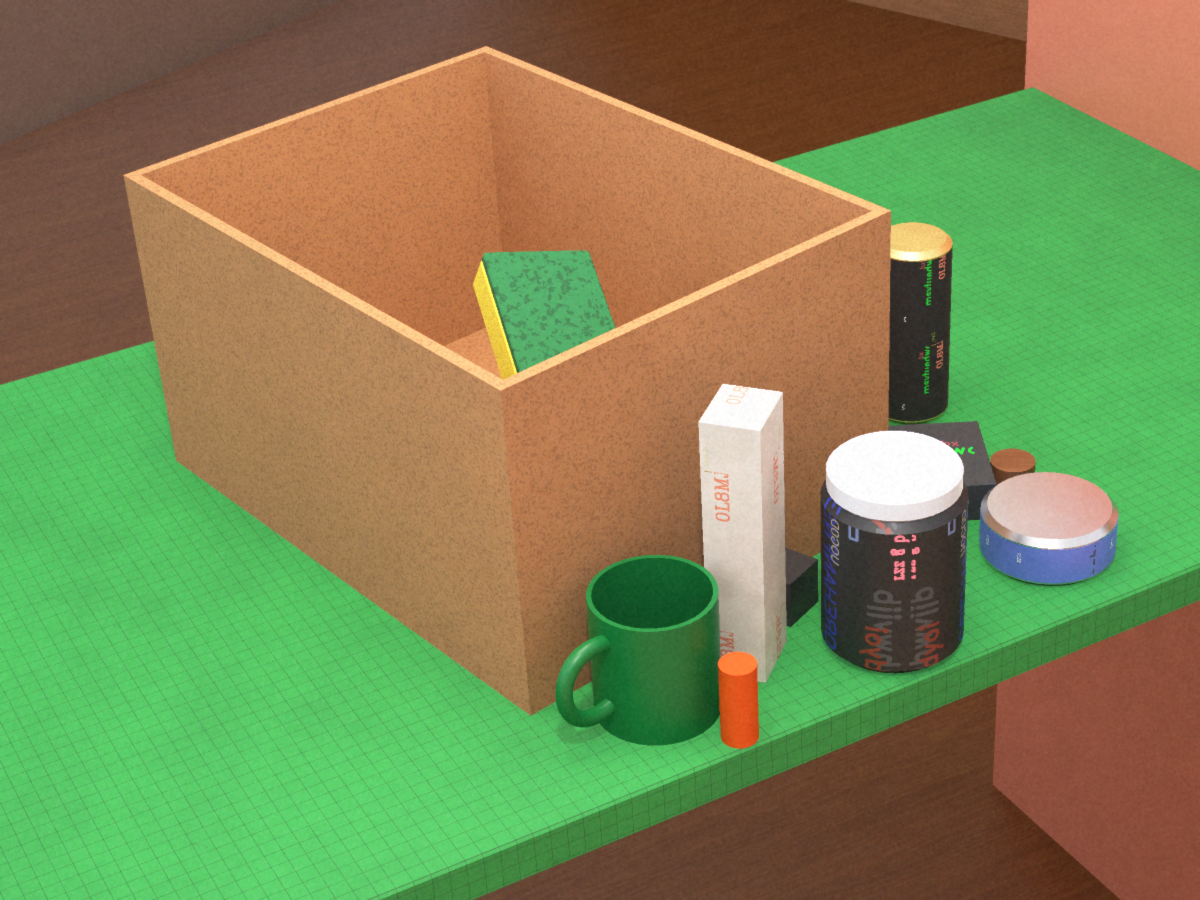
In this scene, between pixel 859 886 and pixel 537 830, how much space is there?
122.0 centimetres

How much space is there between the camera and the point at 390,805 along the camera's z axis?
1242 mm

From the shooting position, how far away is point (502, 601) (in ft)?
4.188

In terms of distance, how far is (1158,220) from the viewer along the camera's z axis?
180.3 cm

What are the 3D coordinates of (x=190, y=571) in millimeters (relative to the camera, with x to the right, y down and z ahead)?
(-266, 79, 1452)

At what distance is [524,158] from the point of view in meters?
1.616

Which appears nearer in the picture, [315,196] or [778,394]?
[778,394]

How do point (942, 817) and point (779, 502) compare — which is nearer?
point (779, 502)

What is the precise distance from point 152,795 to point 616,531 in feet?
0.994

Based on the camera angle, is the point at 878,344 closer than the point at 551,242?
Yes

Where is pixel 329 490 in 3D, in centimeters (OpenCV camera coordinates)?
(-16.9, 2.5, 139.7)

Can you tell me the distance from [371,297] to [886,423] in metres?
0.412

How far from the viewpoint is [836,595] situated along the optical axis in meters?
1.305

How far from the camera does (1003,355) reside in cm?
163.1

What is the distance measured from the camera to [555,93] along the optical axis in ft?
5.103

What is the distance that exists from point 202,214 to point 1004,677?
0.572 meters

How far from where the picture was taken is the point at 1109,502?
1396mm
